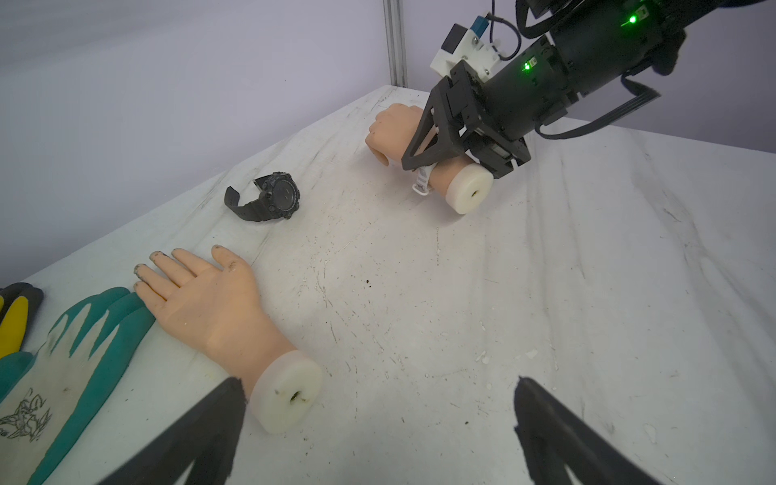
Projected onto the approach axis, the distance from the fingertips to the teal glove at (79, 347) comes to 115 mm.
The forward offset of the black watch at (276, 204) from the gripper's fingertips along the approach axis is 263 mm.
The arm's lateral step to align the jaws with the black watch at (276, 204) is 133 mm left.
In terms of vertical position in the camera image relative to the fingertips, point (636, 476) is further down.
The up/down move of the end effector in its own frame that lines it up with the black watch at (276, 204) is 32 mm down.
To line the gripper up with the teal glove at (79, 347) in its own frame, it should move 274 mm left and 105 mm down.
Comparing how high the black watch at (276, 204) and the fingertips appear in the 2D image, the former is higher.
